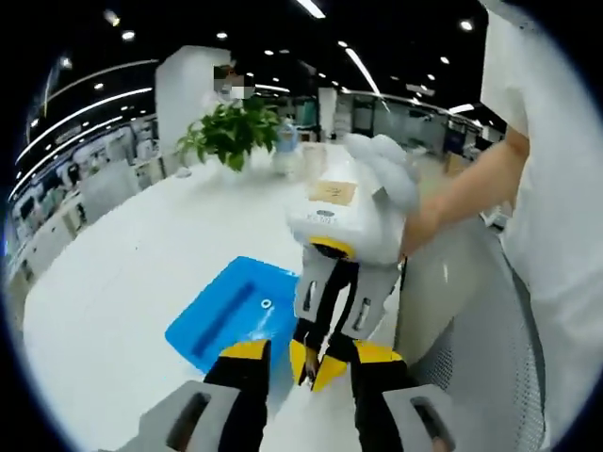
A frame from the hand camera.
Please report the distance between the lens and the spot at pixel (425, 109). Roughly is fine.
143 inches
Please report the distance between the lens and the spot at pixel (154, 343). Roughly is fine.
8 inches
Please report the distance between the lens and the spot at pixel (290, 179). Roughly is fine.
28 inches
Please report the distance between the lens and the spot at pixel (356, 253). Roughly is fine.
4 inches
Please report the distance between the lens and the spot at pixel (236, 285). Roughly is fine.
11 inches
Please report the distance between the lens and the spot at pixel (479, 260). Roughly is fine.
8 inches
